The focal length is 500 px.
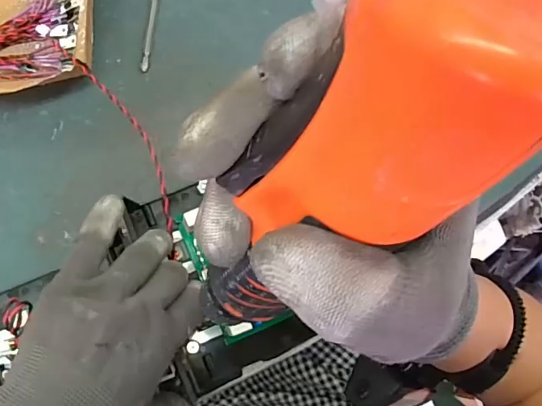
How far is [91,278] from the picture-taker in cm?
24.4

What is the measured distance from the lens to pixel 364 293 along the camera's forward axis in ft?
0.366

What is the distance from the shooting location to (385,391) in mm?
254

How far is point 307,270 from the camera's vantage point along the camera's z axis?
0.378 feet

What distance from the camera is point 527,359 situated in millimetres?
255

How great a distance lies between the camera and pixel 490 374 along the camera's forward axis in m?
0.244
